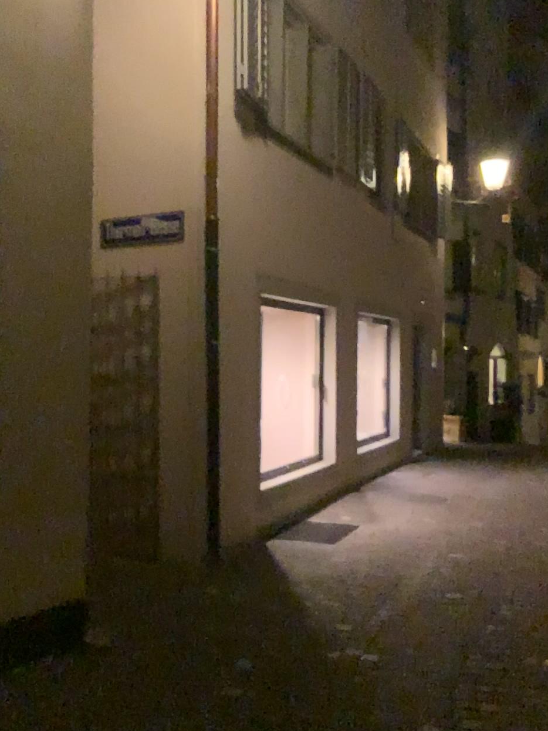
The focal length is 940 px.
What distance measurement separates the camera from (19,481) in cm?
463

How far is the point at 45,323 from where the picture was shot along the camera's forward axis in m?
4.76

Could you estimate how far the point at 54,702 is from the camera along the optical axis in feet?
13.3

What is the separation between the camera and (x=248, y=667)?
4.60m

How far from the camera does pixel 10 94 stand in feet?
14.8

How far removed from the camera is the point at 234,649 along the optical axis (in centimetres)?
482

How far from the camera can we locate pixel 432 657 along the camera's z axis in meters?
4.82

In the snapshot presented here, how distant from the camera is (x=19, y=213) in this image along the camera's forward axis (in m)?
4.60

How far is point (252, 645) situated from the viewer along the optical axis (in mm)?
4912

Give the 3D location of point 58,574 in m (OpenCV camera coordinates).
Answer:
(-1.12, 1.09, 4.88)
